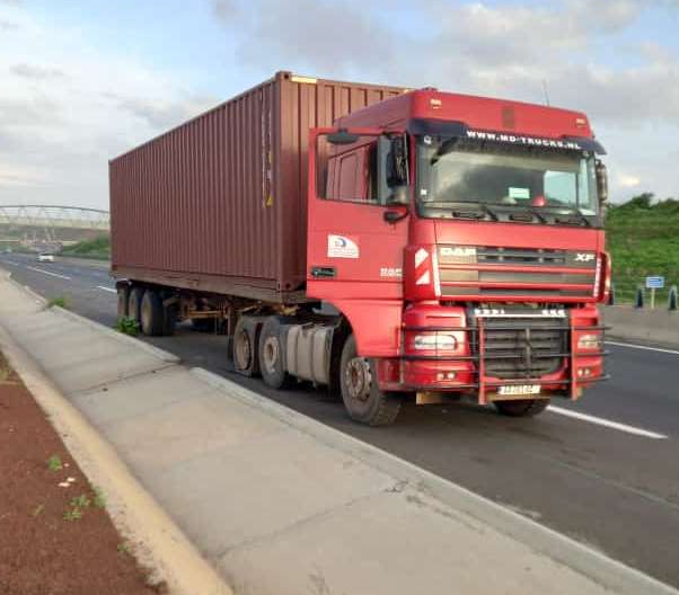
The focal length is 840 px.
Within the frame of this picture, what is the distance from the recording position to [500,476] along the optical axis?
705 centimetres

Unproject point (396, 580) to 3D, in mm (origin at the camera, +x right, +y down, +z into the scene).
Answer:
(302, 1501, 4427)

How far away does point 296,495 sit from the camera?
604 cm

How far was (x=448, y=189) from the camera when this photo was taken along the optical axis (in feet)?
26.3

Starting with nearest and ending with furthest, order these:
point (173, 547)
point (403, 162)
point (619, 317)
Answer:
1. point (173, 547)
2. point (403, 162)
3. point (619, 317)

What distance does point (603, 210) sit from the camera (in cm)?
864

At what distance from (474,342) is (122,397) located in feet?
17.3

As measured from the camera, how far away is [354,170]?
28.1 ft

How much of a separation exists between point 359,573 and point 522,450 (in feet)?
12.3

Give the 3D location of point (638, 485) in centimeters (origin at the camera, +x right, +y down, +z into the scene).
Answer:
(243, 152, 674)

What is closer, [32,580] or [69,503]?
[32,580]

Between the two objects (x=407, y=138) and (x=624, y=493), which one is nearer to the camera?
(x=624, y=493)

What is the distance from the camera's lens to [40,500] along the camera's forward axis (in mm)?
5764

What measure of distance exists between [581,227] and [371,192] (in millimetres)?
2143

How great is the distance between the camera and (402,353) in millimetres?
8028

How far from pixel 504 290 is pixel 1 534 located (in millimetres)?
4949

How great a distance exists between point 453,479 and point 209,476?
2031 millimetres

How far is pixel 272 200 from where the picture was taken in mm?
10666

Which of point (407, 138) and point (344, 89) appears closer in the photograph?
point (407, 138)

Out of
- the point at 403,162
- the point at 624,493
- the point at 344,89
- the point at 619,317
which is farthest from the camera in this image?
the point at 619,317

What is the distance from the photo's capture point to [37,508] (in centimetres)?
554

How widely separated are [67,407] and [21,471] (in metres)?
4.31

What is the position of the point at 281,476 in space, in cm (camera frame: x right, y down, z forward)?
(-45, 138, 650)
